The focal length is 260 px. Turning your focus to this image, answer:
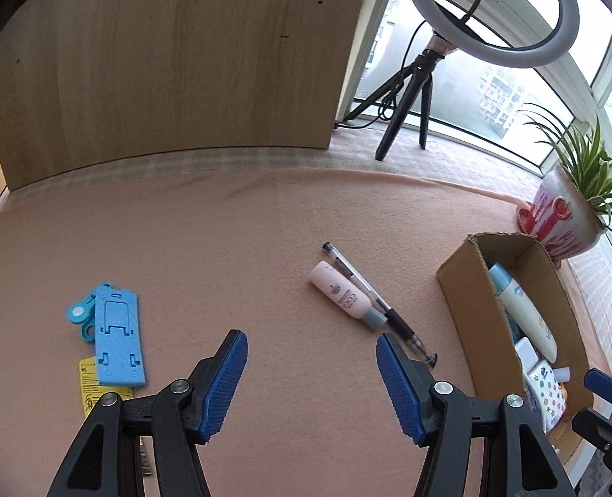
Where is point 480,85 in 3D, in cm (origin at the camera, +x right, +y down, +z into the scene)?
(40.1, -39.2, 41.8)

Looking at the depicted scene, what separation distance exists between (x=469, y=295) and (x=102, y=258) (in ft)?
1.124

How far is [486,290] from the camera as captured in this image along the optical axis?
18.0cm

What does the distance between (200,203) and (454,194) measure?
1.176 feet

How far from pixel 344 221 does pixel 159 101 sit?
26.5 centimetres

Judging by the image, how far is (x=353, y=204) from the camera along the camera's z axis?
287mm

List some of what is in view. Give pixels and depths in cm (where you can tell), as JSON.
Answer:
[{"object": "box", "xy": [463, 291], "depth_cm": 20.9}, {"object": "blue phone stand", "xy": [118, 337], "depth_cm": 14.5}, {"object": "pen", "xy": [374, 297], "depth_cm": 21.6}, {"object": "pink tube", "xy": [341, 296], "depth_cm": 19.9}, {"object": "yellow ruler", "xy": [87, 386]}]

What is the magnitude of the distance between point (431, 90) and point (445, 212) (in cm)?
20.6

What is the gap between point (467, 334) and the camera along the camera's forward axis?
0.200 m

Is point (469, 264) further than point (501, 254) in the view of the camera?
No

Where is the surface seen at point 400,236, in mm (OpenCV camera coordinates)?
(103, -14, 274)

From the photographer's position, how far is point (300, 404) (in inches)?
6.26

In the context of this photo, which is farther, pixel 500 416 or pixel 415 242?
pixel 415 242

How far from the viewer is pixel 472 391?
0.592 ft

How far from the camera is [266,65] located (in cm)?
24.9

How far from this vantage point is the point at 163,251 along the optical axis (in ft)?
0.682

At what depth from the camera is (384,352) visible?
0.095m

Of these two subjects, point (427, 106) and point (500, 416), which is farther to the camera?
point (427, 106)
